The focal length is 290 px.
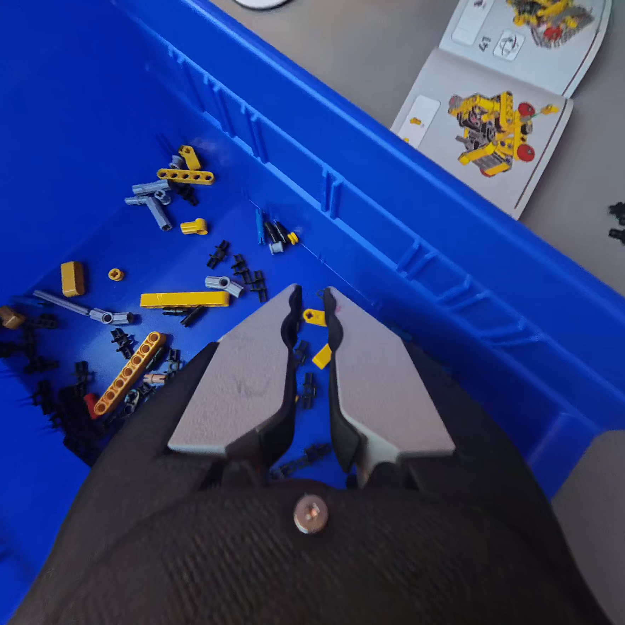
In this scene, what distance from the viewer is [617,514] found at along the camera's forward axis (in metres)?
0.154

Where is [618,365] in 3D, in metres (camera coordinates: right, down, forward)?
(0.093, 0.016, 0.086)

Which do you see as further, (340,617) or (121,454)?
(121,454)

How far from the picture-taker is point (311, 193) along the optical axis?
136 millimetres

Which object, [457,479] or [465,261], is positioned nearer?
[457,479]

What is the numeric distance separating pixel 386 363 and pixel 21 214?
20.8cm

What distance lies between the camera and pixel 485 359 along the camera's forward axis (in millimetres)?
134

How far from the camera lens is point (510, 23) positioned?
0.202m

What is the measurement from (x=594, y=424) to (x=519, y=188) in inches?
5.66

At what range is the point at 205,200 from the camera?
0.197 m

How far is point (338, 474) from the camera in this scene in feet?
0.524

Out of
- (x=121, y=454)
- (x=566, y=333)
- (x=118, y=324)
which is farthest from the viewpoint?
(x=118, y=324)

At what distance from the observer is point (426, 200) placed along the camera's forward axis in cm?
9.2

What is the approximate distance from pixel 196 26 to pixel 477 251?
0.131 metres

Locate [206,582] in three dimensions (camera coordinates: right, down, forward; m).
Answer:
(-0.016, 0.040, 0.042)

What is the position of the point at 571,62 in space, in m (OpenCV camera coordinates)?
(0.180, -0.174, 0.198)

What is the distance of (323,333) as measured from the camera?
17.6 cm

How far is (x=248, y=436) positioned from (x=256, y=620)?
0.103ft

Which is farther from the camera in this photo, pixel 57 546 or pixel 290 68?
pixel 290 68

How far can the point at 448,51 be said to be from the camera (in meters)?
0.207

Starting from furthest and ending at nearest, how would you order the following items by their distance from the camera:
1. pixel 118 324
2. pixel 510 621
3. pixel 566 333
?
pixel 118 324
pixel 566 333
pixel 510 621

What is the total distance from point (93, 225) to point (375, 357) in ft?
0.679

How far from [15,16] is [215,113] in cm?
7.8
